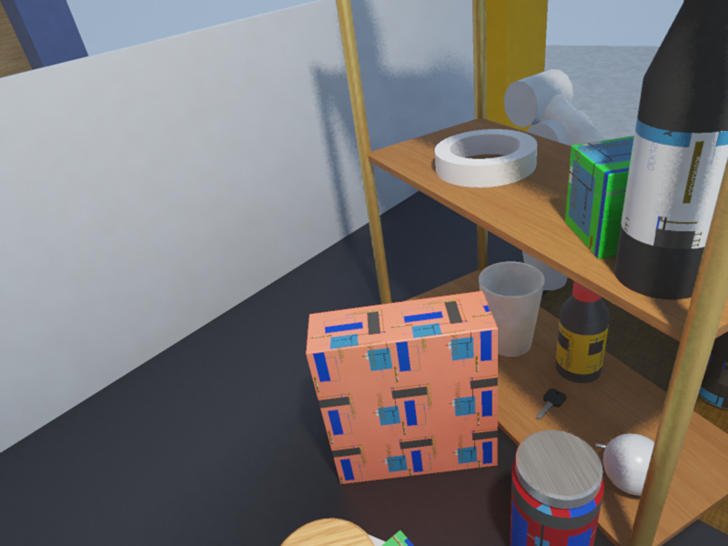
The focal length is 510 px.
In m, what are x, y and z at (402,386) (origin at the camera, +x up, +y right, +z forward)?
(-0.107, 0.036, 0.484)

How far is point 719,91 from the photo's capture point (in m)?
0.27

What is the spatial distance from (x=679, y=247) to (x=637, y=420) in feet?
1.04

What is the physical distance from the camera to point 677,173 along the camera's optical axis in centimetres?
30.1

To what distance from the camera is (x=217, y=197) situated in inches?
31.31

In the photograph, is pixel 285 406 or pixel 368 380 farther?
pixel 285 406

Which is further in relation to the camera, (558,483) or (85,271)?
(85,271)

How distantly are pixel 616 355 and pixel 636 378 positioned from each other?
0.164 feet

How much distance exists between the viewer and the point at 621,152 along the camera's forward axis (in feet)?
1.27

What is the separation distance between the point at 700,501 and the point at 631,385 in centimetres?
15.0

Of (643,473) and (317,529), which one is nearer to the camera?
(317,529)

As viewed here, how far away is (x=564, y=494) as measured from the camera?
37.8cm

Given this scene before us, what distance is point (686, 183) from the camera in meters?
0.30

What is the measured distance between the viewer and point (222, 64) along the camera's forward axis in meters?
0.74

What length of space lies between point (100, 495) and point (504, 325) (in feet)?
1.70

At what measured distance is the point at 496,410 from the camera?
1.664 ft

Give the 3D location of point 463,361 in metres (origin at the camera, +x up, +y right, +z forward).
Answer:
(-0.081, 0.091, 0.470)
